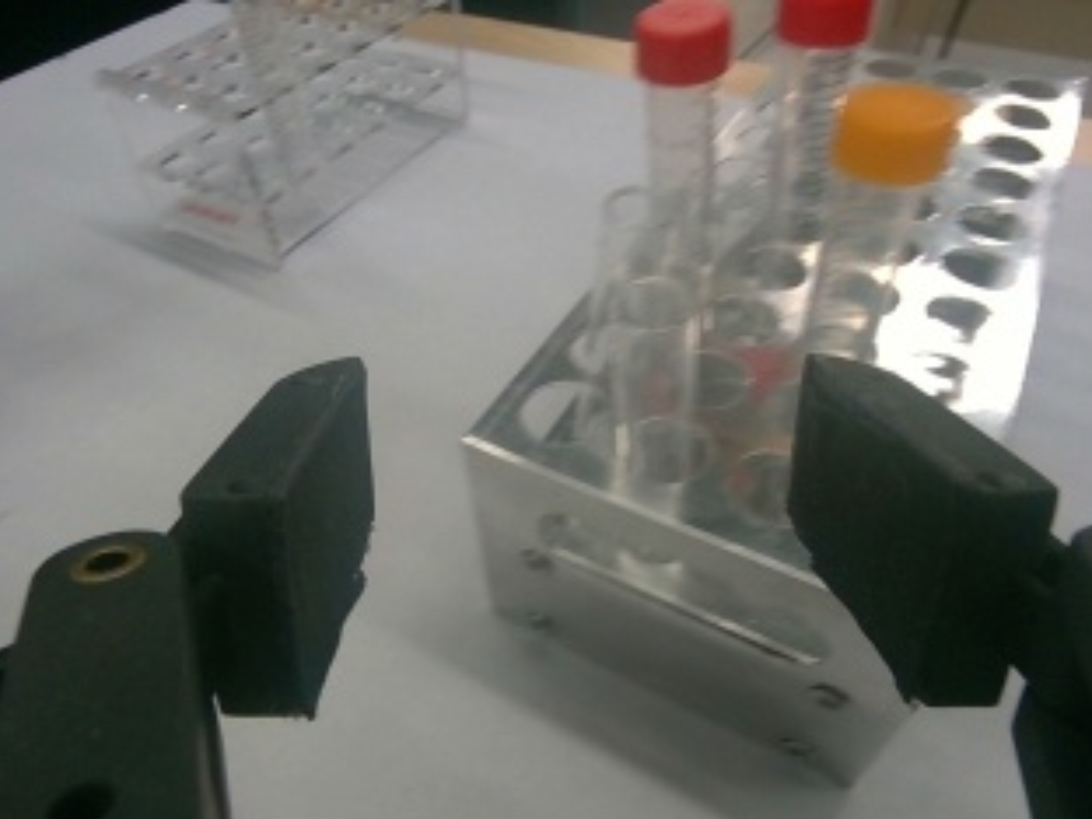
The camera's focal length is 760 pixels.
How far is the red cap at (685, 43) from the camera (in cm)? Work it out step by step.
True size ≈ 1.9 cm
Edge pixels: (638, 43), (729, 43)
Apparent size = 729 − 638 = 91 px
Distance from the camera = focal length × true size / apparent size = 760 × 1.9 / 91 = 15.9 cm
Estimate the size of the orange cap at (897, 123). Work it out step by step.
True size ≈ 1.9 cm
Edge pixels: (897, 85), (897, 183)
Apparent size = 183 − 85 = 98 px
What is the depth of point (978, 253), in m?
0.20
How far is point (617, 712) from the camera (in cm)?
19.5
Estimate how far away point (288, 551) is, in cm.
7.3
